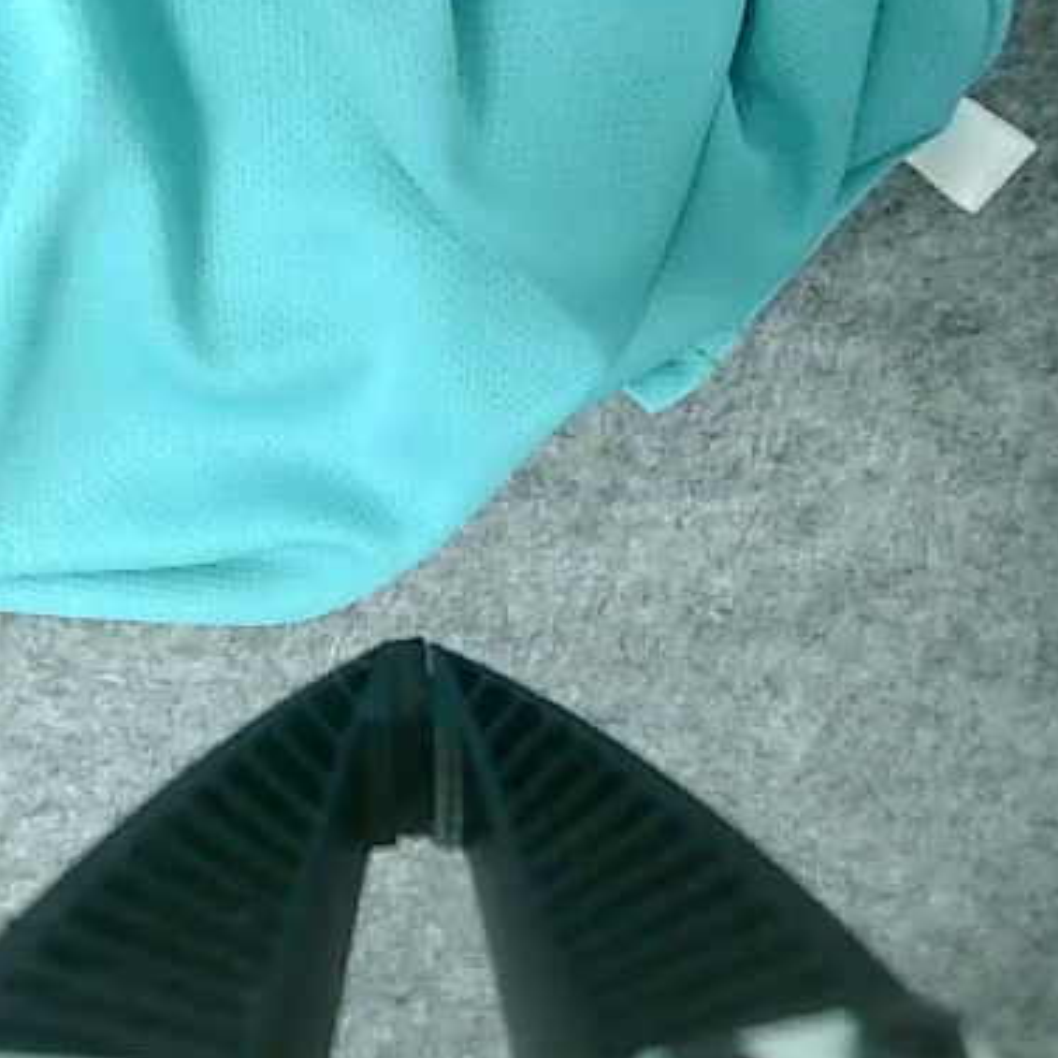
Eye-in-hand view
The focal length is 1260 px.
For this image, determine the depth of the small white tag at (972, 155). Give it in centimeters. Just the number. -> 17.4
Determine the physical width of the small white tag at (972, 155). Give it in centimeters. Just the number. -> 1.3
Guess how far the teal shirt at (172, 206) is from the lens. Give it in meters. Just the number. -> 0.163
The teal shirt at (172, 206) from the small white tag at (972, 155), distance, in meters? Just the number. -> 0.108
